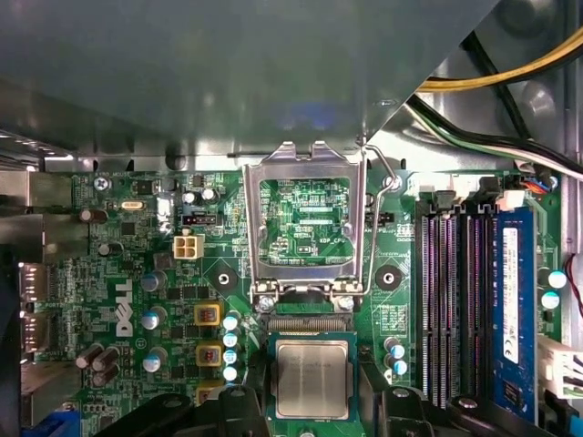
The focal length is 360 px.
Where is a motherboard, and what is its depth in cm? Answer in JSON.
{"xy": [167, 309], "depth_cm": 16.5}
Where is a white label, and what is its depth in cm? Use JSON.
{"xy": [508, 232], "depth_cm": 14.5}
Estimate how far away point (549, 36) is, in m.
0.175
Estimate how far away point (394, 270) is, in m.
0.165
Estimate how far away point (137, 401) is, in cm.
16.5
